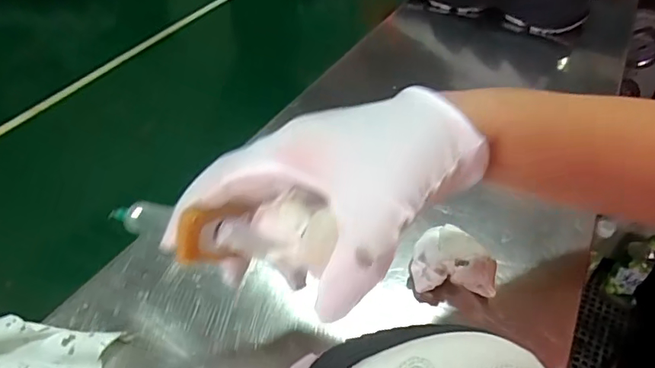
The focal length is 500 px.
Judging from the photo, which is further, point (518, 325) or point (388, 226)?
point (518, 325)

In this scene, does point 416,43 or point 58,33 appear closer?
point 416,43

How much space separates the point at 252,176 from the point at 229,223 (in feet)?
0.102

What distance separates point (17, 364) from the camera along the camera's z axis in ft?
0.892

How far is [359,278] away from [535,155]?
0.396 feet

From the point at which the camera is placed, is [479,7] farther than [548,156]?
Yes

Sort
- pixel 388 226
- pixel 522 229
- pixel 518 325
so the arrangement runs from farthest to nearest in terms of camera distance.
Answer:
pixel 522 229, pixel 518 325, pixel 388 226

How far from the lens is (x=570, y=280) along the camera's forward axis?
35.0 centimetres

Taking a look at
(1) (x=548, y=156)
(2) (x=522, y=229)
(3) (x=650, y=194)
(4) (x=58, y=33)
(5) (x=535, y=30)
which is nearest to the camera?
(1) (x=548, y=156)

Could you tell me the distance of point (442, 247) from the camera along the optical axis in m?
0.338

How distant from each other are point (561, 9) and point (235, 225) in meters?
0.568

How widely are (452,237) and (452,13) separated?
45.0 cm

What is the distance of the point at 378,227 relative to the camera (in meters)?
0.198

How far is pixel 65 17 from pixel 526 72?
752 mm

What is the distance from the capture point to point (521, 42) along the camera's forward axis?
0.671 m

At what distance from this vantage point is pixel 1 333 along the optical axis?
0.284m

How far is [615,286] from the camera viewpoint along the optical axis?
3.955 feet

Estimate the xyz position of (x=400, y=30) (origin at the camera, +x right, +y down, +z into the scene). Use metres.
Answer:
(0.104, -0.216, 0.712)

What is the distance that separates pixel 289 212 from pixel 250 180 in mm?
27

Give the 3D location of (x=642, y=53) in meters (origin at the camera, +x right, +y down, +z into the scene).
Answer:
(0.618, -0.255, 0.977)

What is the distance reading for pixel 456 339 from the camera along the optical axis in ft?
0.735

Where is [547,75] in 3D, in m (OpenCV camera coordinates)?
(0.314, -0.155, 0.714)

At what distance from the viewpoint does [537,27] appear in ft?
2.134
